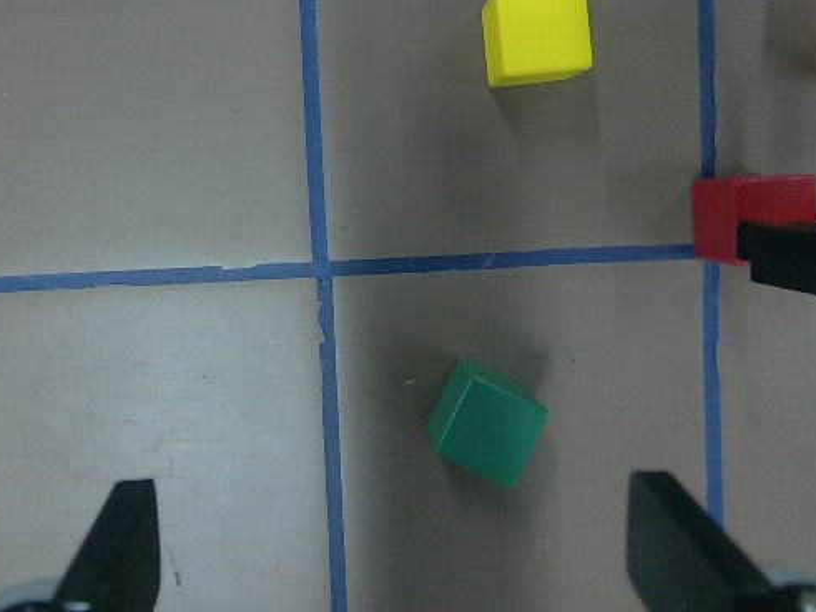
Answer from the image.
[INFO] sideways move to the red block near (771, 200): Right 23.4 centimetres
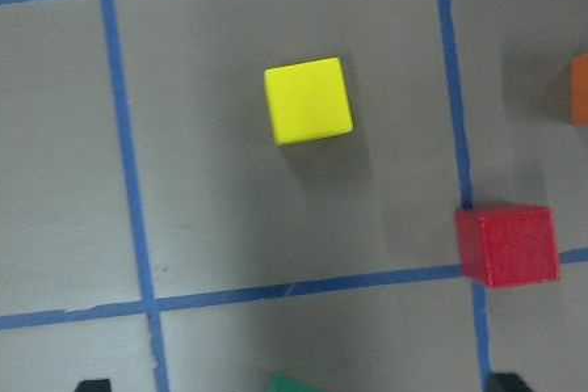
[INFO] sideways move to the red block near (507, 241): Right 15.7 centimetres
